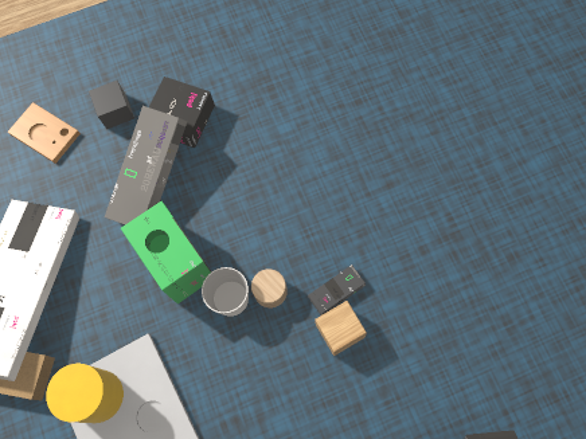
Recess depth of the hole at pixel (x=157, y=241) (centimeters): 2 centimeters
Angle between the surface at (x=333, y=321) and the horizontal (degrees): 0°
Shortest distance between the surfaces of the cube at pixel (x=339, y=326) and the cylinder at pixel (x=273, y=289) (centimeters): 4 centimeters
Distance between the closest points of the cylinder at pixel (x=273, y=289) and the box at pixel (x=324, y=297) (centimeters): 2 centimeters
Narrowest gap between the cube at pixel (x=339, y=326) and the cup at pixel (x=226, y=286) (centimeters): 7 centimeters
